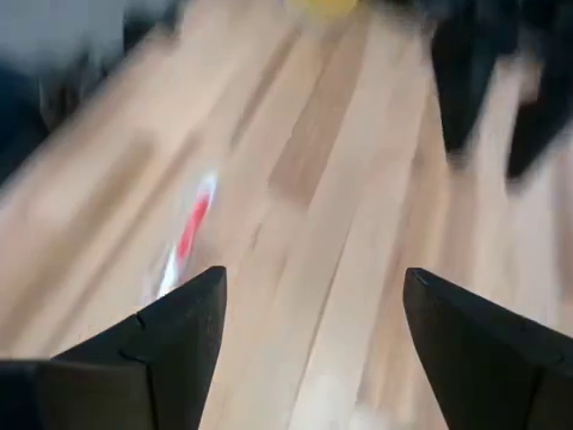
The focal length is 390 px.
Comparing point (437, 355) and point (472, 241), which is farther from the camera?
point (472, 241)

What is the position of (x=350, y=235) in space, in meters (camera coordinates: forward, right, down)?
(0.364, 0.060, 0.020)

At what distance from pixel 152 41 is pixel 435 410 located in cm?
45.8

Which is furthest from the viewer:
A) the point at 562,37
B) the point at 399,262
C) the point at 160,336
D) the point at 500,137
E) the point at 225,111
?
the point at 500,137

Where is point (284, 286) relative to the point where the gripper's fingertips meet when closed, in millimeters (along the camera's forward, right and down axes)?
(214, -10, 40)

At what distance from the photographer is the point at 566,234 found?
0.44 metres

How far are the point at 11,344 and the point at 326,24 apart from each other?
0.49 meters

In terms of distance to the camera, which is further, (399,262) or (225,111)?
(225,111)

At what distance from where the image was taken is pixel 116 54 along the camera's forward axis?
1.337 feet

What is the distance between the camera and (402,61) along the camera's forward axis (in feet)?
1.73

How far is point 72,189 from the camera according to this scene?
32.1 centimetres

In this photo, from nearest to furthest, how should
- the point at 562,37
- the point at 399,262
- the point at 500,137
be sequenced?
the point at 562,37 → the point at 399,262 → the point at 500,137

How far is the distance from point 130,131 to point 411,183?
11.42 inches

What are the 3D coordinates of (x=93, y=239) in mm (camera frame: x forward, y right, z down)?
(304, -153, 19)

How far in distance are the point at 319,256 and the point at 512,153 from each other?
0.554 feet

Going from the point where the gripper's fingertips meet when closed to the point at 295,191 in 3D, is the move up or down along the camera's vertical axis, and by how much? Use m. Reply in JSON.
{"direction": "up", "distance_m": 0.042}

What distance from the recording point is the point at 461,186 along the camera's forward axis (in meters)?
0.43

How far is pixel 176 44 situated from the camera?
17.23 inches

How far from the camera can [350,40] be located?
52.3 cm

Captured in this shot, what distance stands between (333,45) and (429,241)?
0.29 meters

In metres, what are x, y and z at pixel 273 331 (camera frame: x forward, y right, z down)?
(0.302, -0.010, 0.091)

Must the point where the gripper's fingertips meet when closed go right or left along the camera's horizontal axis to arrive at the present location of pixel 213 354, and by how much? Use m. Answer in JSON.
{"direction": "left", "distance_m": 0.026}

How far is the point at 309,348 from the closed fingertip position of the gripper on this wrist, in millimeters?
211

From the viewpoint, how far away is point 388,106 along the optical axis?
47.4 centimetres

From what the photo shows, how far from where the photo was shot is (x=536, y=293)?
0.38 meters

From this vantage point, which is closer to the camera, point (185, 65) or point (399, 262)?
point (399, 262)

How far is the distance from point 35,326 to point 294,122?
0.30 metres
